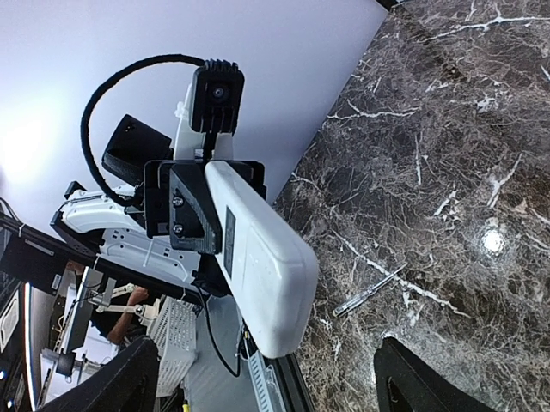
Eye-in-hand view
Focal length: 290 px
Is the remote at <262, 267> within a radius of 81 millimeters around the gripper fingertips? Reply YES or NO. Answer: YES
